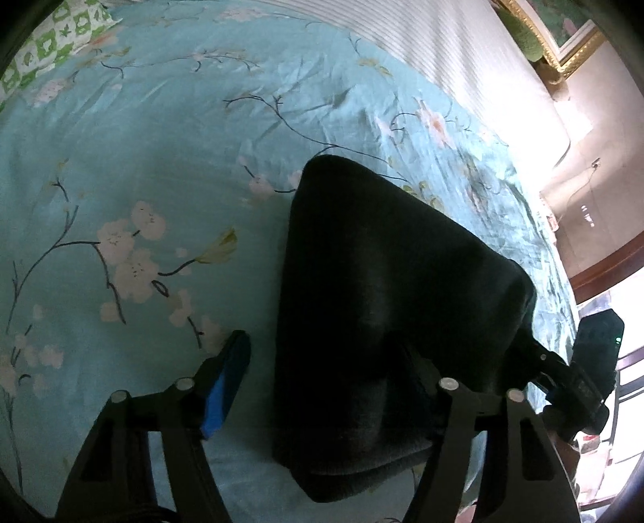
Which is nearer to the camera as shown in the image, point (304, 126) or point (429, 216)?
point (429, 216)

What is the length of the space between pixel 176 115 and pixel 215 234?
118 mm

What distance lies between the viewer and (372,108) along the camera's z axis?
270 millimetres

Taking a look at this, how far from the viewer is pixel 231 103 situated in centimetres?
17.2

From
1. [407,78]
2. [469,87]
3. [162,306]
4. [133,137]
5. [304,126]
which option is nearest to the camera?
[162,306]

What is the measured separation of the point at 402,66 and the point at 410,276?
462 mm

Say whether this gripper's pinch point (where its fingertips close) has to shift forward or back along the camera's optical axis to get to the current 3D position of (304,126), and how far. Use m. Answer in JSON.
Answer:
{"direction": "forward", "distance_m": 0.068}

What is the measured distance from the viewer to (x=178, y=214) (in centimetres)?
12.3

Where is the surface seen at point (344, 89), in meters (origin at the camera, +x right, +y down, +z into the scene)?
(0.035, -0.230, 0.253)

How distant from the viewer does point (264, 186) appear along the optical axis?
157 millimetres

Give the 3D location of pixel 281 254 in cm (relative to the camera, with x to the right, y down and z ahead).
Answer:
(-2.1, -0.9, 14.3)

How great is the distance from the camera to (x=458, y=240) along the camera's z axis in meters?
0.145

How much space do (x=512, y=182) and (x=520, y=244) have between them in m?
0.268

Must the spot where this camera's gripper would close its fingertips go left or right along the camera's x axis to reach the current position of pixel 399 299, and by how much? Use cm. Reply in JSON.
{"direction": "right", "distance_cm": 4.2}

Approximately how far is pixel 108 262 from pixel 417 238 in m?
0.171

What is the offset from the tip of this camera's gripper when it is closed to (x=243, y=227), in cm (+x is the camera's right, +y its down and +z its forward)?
(-4.3, -5.9, 0.8)

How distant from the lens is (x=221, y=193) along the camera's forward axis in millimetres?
141

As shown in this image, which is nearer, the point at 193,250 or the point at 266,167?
the point at 193,250

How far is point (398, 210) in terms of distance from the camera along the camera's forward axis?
0.132 metres

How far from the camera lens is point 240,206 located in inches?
5.64

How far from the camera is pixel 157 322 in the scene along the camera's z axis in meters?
0.099

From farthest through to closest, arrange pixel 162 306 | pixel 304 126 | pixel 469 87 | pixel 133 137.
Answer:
pixel 469 87 → pixel 304 126 → pixel 133 137 → pixel 162 306

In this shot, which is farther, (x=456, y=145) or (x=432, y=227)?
(x=456, y=145)

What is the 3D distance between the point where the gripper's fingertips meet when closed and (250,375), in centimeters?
4.1

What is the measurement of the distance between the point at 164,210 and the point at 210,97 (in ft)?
0.414

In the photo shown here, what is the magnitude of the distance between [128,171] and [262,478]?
19.4 centimetres

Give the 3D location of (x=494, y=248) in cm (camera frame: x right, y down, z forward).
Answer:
(25.1, -3.0, 28.5)
